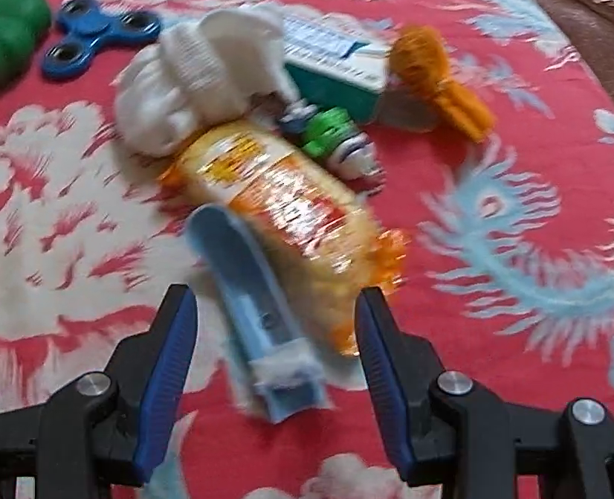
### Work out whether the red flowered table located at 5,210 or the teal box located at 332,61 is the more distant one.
The teal box

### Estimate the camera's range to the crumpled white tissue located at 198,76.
162 mm

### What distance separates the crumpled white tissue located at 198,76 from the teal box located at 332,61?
64 mm

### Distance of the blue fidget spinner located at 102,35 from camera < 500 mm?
Yep

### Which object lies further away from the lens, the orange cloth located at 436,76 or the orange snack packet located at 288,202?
The orange cloth

